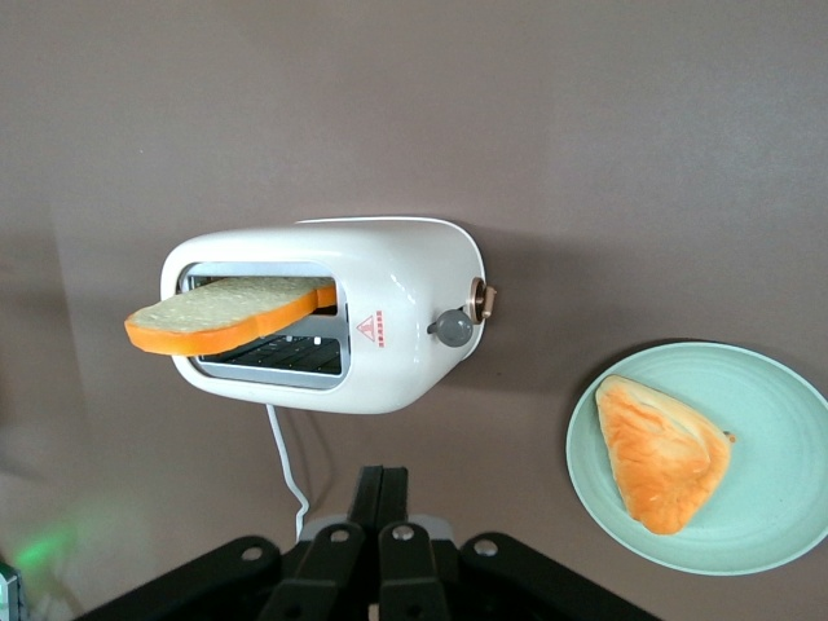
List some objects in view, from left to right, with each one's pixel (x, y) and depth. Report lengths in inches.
bread slice: [223, 315], 12.1 in
white toaster: [414, 299], 12.3 in
bread slice: [668, 459], 14.8 in
light green plate: [770, 509], 15.4 in

